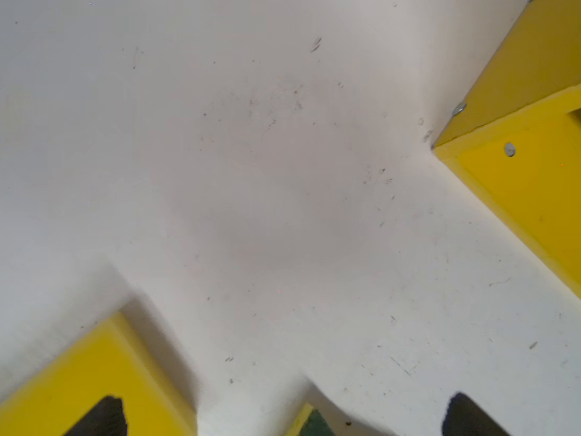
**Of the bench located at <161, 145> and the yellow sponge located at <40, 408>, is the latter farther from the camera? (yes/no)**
no

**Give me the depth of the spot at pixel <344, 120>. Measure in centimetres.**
approximately 23.7 cm

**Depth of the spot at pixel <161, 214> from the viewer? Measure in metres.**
approximately 0.202 m

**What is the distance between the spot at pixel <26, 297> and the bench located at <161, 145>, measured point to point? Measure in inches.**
approximately 4.0 in

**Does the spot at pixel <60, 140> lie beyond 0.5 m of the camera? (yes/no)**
no

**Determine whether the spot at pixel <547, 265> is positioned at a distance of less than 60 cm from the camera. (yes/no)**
yes

